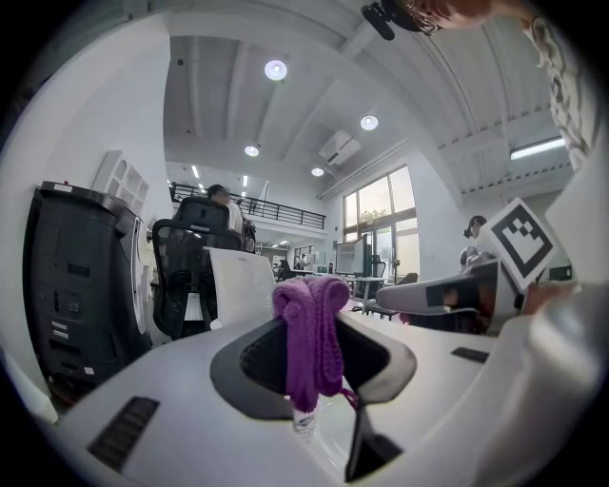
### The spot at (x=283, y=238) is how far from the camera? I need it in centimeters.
700.6 centimeters.

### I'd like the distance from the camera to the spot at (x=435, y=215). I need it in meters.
2.915 meters.

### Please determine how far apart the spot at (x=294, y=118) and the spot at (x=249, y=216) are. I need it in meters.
4.080 meters.

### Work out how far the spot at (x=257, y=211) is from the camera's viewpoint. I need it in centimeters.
601.6 centimeters.

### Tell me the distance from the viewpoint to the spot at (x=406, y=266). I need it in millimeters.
3757 millimeters.

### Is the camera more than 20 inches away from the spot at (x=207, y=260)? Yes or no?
Yes.

